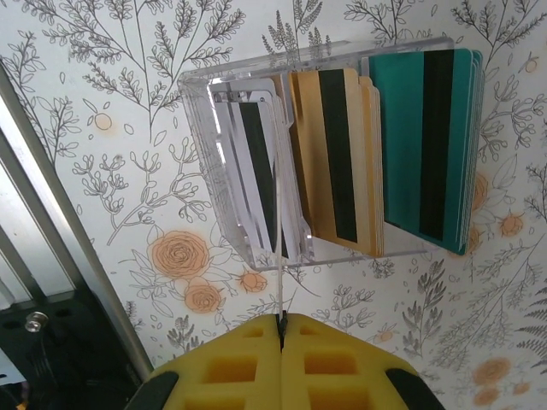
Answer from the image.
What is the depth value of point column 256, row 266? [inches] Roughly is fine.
9 inches
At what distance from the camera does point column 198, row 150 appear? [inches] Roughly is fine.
8 inches
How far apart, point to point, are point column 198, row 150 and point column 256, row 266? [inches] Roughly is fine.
3 inches
